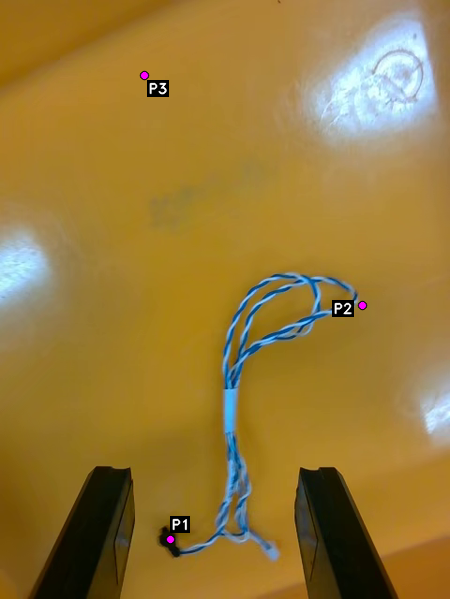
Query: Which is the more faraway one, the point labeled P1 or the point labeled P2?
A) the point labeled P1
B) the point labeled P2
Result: A
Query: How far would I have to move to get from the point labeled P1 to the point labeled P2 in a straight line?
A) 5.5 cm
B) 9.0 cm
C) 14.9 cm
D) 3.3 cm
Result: C
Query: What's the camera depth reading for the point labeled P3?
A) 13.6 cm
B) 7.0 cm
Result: A
